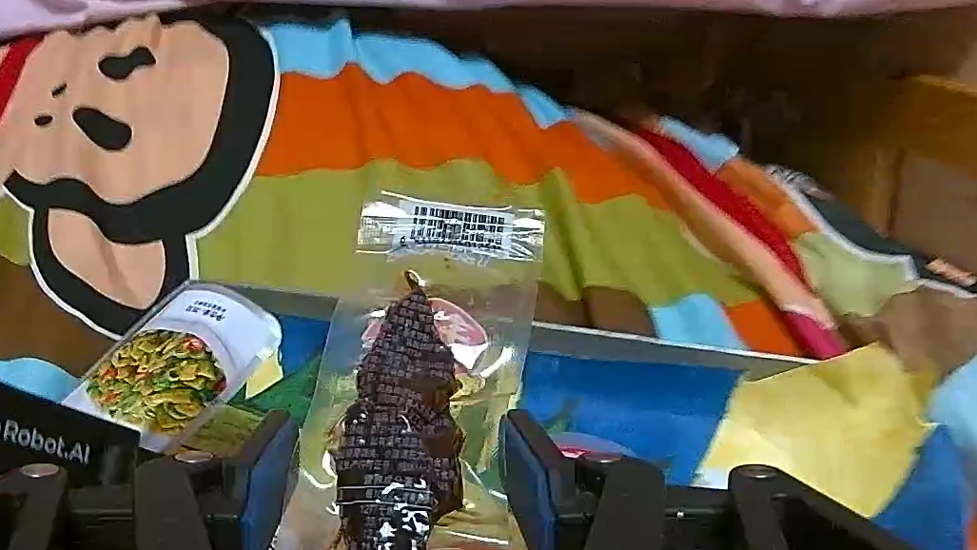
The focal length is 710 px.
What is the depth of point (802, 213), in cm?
37.4
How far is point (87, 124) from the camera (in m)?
0.441
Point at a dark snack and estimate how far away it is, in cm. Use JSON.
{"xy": [399, 453], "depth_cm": 13.1}
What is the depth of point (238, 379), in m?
0.236
